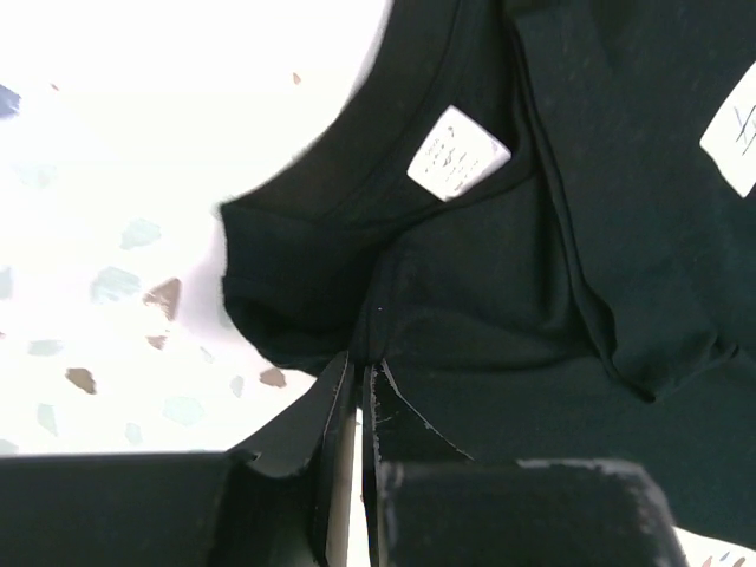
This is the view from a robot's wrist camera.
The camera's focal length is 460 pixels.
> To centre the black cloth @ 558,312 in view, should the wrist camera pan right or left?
right
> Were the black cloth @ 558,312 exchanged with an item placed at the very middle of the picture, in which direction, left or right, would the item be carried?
right
